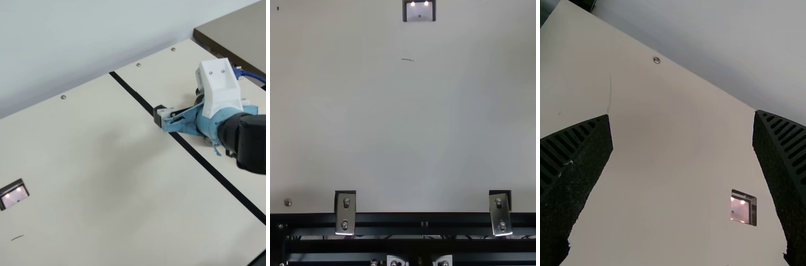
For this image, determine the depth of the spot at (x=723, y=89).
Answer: Close to 58.4 centimeters.
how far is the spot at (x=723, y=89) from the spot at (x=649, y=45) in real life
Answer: That's roughly 19.4 centimeters.
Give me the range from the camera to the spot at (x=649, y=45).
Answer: That's 51.3 centimeters.
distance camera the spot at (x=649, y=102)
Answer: Looks like 42.0 centimeters.
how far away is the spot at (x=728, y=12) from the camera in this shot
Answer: 42.4 centimeters from the camera.
